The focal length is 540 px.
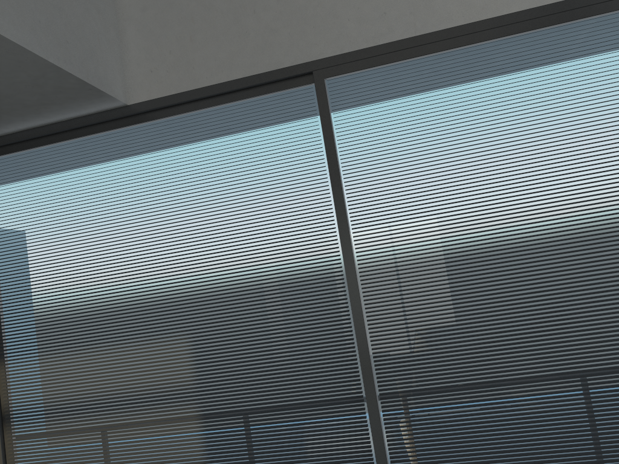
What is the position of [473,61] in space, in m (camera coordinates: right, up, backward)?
(0.74, 0.77, -2.42)

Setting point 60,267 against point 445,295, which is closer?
point 445,295

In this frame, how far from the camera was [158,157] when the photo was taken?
8.98ft

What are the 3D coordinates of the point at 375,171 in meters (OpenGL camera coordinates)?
(0.31, 0.28, -2.48)

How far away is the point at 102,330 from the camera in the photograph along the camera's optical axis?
274cm

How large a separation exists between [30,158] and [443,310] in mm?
2288

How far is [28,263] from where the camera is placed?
9.36ft

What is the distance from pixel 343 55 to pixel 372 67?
0.15 metres

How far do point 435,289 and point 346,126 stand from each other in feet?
2.81

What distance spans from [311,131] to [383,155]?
372 millimetres

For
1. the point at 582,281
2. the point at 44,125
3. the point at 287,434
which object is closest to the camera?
the point at 582,281

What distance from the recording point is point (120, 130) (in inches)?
110

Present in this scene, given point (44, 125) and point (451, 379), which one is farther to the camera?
point (44, 125)

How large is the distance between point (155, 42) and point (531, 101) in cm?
186

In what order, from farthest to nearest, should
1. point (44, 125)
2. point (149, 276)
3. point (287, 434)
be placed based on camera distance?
1. point (44, 125)
2. point (149, 276)
3. point (287, 434)

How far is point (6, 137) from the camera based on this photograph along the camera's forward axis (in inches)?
114

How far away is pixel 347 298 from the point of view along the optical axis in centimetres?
249

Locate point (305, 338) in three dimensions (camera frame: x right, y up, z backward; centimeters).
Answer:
(-2, -50, -252)

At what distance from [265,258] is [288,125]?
658mm

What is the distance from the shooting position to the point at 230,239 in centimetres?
259

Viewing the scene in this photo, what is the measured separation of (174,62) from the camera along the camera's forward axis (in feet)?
8.94

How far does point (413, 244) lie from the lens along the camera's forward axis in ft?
7.94
